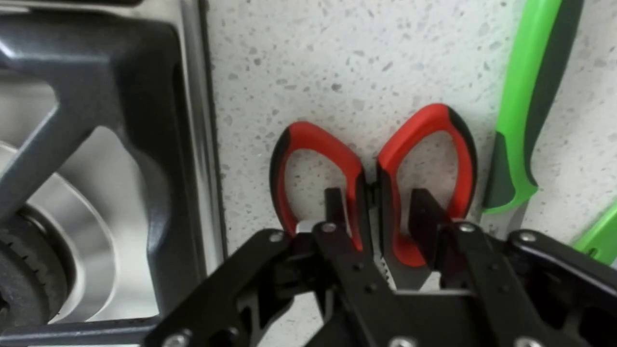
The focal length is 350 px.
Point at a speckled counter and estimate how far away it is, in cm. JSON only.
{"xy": [308, 57], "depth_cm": 14.3}
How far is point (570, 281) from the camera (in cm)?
10.3
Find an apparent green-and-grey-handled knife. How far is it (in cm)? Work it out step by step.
Position in the image: (517, 120)
Opposite edges: (500, 98), (549, 110)
Size in pixels = sqrt((549 - 500)**2 + (110 - 98)**2) = 50 px
True size ~ 2.0 cm
Depth = focal length * true size / size in pixels = 350 * 2.0 / 50 = 14.0 cm
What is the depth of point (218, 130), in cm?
15.7
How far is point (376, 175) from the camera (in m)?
0.17
